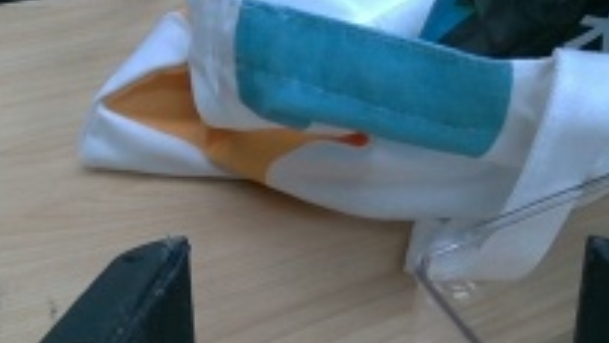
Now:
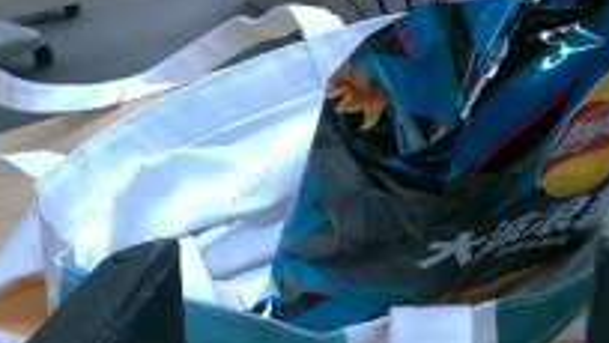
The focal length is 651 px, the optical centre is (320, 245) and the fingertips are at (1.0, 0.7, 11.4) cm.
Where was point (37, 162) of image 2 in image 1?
out of view
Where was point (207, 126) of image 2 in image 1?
out of view
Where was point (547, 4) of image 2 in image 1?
out of view
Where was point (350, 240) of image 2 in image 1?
[497, 24]
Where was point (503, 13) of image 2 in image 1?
out of view
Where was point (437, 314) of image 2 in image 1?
[600, 57]
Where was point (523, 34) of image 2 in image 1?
out of view
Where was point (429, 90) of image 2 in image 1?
out of view
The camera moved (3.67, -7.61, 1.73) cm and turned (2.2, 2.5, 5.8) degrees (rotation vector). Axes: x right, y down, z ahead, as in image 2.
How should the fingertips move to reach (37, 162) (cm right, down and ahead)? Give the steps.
In image 1: out of view, so can't triangulate
Estimated depth ≈ 29.1 cm
Right of the camera = (x − centre x) × depth ÷ focal length = (37 − 320) × 29.1 ÷ 651 = -12.7 cm
Down from the camera = (y − centre y) × depth ÷ focal length = (162 − 245) × 29.1 ÷ 651 = -3.7 cm
From the fingertips = (right, down, depth) − fingertips = (-12.7, -3.7, 29.1) − (1.0, 0.7, 11.4) = (-13.7, -4.4, 17.7) cm
Between the fingers? no
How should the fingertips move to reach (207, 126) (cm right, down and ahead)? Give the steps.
In image 1: out of view, so can't triangulate
Estimated depth ≈ 36.1 cm
Right of the camera = (x − centre x) × depth ÷ focal length = (207 − 320) × 36.1 ÷ 651 = -6.3 cm
Down from the camera = (y − centre y) × depth ÷ focal length = (126 − 245) × 36.1 ÷ 651 = -6.6 cm
From the fingertips = (right, down, depth) − fingertips = (-6.3, -6.6, 36.1) − (1.0, 0.7, 11.4) = (-7.3, -7.3, 24.7) cm
Between the fingers? no
